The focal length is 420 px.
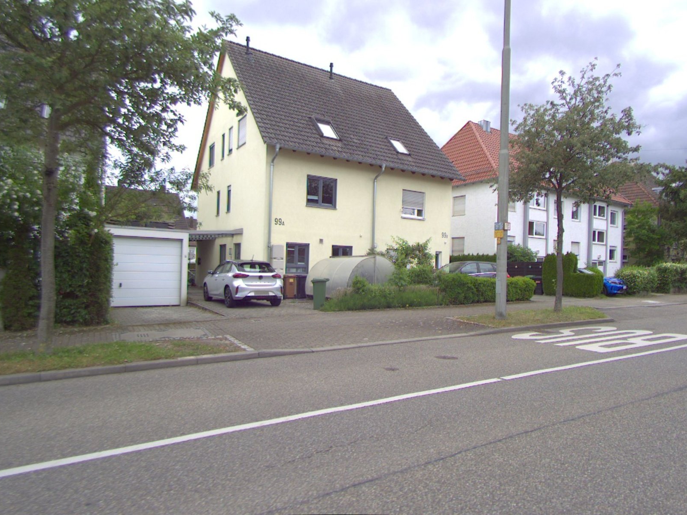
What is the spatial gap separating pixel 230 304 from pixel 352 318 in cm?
402

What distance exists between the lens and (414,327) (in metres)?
9.37

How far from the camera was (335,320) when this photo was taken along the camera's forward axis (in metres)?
9.87

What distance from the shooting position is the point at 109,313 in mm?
9443

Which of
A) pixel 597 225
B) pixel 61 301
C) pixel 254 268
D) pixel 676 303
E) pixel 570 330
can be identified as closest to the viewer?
pixel 61 301

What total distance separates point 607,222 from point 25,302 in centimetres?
3816

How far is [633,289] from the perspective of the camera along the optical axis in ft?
70.3

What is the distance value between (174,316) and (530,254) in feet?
75.4

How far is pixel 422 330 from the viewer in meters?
9.02

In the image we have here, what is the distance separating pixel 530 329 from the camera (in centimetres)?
972

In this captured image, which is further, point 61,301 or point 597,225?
point 597,225

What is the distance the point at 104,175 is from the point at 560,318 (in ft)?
38.2

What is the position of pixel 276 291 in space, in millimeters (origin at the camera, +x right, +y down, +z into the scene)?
(-2088, 1012, 13135)

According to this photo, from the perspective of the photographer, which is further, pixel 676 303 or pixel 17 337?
pixel 676 303

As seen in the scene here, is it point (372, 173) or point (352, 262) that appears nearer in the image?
point (352, 262)

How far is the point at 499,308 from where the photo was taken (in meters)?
11.4

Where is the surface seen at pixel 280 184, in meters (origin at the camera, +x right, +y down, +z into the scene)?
(-2.49, -2.77, 16.68)

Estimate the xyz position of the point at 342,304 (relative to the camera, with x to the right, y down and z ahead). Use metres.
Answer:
(-0.03, 1.33, 12.38)

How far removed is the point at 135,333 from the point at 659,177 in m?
43.0

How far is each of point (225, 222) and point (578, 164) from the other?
49.0 ft

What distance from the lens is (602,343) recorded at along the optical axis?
791 cm

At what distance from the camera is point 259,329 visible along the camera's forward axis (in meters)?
8.52

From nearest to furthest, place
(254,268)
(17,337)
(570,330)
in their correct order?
(17,337) → (570,330) → (254,268)
